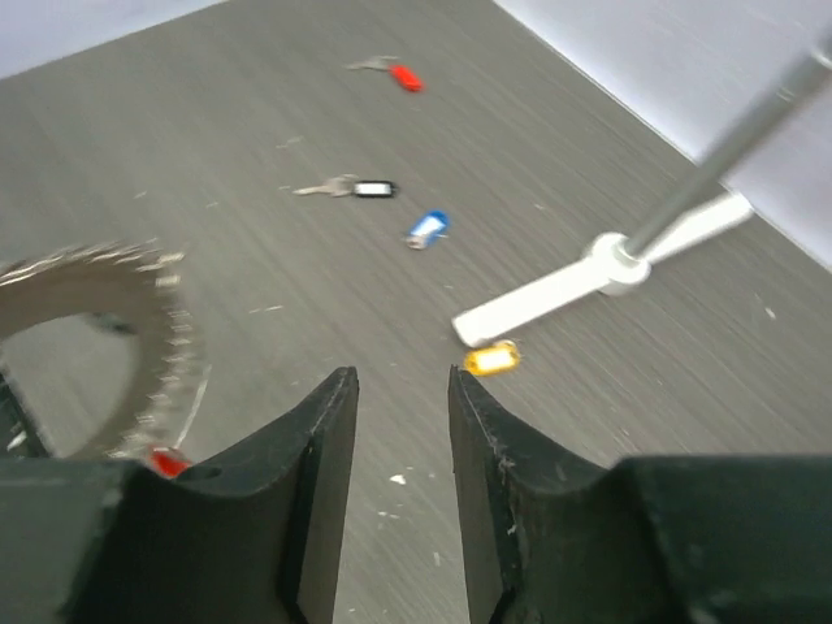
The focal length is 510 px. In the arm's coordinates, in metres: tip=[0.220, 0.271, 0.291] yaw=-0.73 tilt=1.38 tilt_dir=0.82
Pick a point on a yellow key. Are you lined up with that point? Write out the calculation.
Yellow key: pixel (492, 358)
Going straight down, the gripper lands at: (363, 516)
Offset right in the picture ~ 0.106 m
Offset up in the picture ~ 0.131 m
Picture right, in the arm's axes = (cos(yaw), sin(yaw)) = (cos(-0.73), sin(-0.73)) = (0.745, -0.667)
Picture up, in the arm's axes = (-sin(yaw), cos(yaw)) = (0.667, 0.745)
Move = offset right * picture right + offset up * picture up = 0.106 * (0.745, -0.667) + 0.131 * (0.667, 0.745) = (0.166, 0.027) m
Target = tip + move = (0.220, 0.271) + (0.166, 0.027) = (0.386, 0.298) m
Length of the move = sqrt(0.166**2 + 0.027**2) = 0.168 m
Lined up (within 0.02 m)? 0.168 >= 0.02, so no
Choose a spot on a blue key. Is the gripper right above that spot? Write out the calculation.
Blue key: pixel (427, 228)
Going straight down, the gripper lands at: (363, 516)
Offset right in the picture ~ 0.050 m
Offset up in the picture ~ 0.269 m
Picture right, in the arm's axes = (cos(yaw), sin(yaw)) = (cos(-0.73), sin(-0.73)) = (0.745, -0.667)
Picture up, in the arm's axes = (-sin(yaw), cos(yaw)) = (0.667, 0.745)
Move = offset right * picture right + offset up * picture up = 0.050 * (0.745, -0.667) + 0.269 * (0.667, 0.745) = (0.217, 0.167) m
Target = tip + move = (0.220, 0.271) + (0.217, 0.167) = (0.437, 0.438) m
Length of the move = sqrt(0.217**2 + 0.167**2) = 0.274 m
Lined up (within 0.02 m)? 0.274 >= 0.02, so no
